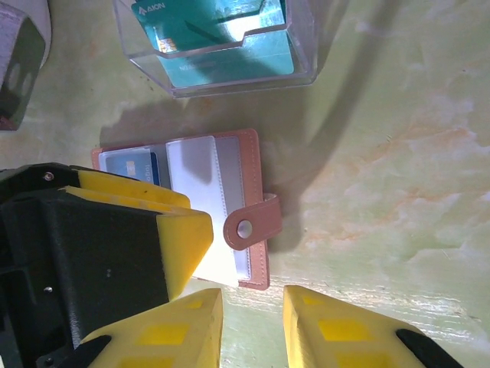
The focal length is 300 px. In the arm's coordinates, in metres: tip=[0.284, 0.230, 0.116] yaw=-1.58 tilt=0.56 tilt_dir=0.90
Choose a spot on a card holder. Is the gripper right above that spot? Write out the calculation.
Card holder: pixel (207, 176)
Where the gripper would land: (325, 227)
Error right in the picture ≈ -0.073 m
Error up in the picture ≈ 0.032 m
Picture right, in the arm's axes = (cos(yaw), sin(yaw)) = (cos(-1.58), sin(-1.58)) = (-0.009, -1.000)
Picture up, in the arm's axes = (-sin(yaw), cos(yaw)) = (1.000, -0.009)
Move = error right · picture right + error up · picture up = -0.073 · (-0.009, -1.000) + 0.032 · (1.000, -0.009) = (0.033, 0.073) m
Goal = tip + move = (0.284, 0.230) + (0.033, 0.073) = (0.317, 0.303) m
Distance to move = √(0.033² + 0.073²) = 0.080 m
Lined up (within 0.02 m)? 0.080 ≥ 0.02, so no
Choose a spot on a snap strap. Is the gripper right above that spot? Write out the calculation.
Snap strap: pixel (249, 222)
Where the gripper would land: (325, 227)
Error right in the picture ≈ -0.030 m
Error up in the picture ≈ 0.011 m
Picture right, in the arm's axes = (cos(yaw), sin(yaw)) = (cos(-1.58), sin(-1.58)) = (-0.009, -1.000)
Picture up, in the arm's axes = (-sin(yaw), cos(yaw)) = (1.000, -0.009)
Move = error right · picture right + error up · picture up = -0.030 · (-0.009, -1.000) + 0.011 · (1.000, -0.009) = (0.011, 0.030) m
Goal = tip + move = (0.284, 0.230) + (0.011, 0.030) = (0.295, 0.260) m
Distance to move = √(0.011² + 0.030²) = 0.032 m
Lined up (within 0.02 m)? 0.032 ≥ 0.02, so no
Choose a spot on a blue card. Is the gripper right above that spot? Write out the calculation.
Blue card: pixel (132, 165)
Where the gripper would land: (325, 227)
Error right in the picture ≈ -0.142 m
Error up in the picture ≈ 0.040 m
Picture right, in the arm's axes = (cos(yaw), sin(yaw)) = (cos(-1.58), sin(-1.58)) = (-0.009, -1.000)
Picture up, in the arm's axes = (-sin(yaw), cos(yaw)) = (1.000, -0.009)
Move = error right · picture right + error up · picture up = -0.142 · (-0.009, -1.000) + 0.040 · (1.000, -0.009) = (0.041, 0.142) m
Goal = tip + move = (0.284, 0.230) + (0.041, 0.142) = (0.325, 0.372) m
Distance to move = √(0.041² + 0.142²) = 0.148 m
Lined up (within 0.02 m)? 0.148 ≥ 0.02, so no
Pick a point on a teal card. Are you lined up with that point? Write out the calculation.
Teal card: pixel (200, 25)
Where the gripper would land: (325, 227)
Error right in the picture ≈ -0.060 m
Error up in the picture ≈ 0.117 m
Picture right, in the arm's axes = (cos(yaw), sin(yaw)) = (cos(-1.58), sin(-1.58)) = (-0.009, -1.000)
Picture up, in the arm's axes = (-sin(yaw), cos(yaw)) = (1.000, -0.009)
Move = error right · picture right + error up · picture up = -0.060 · (-0.009, -1.000) + 0.117 · (1.000, -0.009) = (0.118, 0.059) m
Goal = tip + move = (0.284, 0.230) + (0.118, 0.059) = (0.402, 0.289) m
Distance to move = √(0.118² + 0.059²) = 0.132 m
Lined up (within 0.02 m)? 0.132 ≥ 0.02, so no
